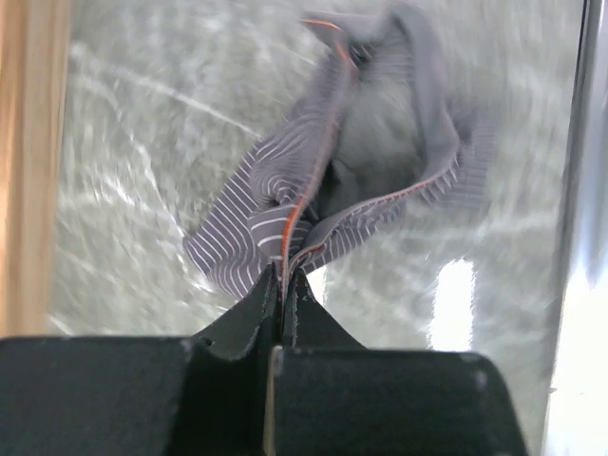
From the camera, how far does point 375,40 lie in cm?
28.8

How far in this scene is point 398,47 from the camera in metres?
0.272

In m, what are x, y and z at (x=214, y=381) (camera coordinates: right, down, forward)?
(-0.011, 0.019, 0.046)

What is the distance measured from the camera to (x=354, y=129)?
0.876 feet

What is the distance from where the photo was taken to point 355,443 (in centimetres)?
2.9

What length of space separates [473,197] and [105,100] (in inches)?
13.37

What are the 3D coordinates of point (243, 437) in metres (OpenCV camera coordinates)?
(-0.010, 0.037, 0.065)

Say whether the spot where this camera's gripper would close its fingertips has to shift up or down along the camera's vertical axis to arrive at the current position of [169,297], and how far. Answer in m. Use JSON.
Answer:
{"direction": "down", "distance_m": 0.045}

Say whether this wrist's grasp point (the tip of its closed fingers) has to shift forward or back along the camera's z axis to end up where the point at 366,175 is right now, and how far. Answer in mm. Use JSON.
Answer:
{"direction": "forward", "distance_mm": 118}

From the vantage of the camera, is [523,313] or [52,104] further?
[52,104]

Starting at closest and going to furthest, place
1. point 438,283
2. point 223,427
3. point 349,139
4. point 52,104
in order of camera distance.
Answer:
point 223,427 < point 349,139 < point 438,283 < point 52,104

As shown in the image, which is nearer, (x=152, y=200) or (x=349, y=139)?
(x=349, y=139)

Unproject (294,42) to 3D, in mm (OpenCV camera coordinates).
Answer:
(-7, -160, 314)

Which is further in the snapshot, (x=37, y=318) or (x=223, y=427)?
(x=37, y=318)

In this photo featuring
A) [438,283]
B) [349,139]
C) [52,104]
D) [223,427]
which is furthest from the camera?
[52,104]

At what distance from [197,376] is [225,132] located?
31.1 cm

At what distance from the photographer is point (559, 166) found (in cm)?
28.3

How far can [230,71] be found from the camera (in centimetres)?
32.5

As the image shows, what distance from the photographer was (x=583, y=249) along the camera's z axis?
0.283m

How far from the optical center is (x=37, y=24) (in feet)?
1.046

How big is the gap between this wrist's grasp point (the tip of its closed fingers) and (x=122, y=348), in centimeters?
11.6

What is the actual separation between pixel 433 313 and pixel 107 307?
30.0 cm

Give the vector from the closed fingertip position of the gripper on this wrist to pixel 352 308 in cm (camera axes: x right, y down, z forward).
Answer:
(4.8, 4.8, 16.6)

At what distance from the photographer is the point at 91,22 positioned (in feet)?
1.136

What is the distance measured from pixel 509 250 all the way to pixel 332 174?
0.156 metres

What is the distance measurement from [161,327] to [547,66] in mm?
393

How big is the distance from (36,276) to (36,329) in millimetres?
53
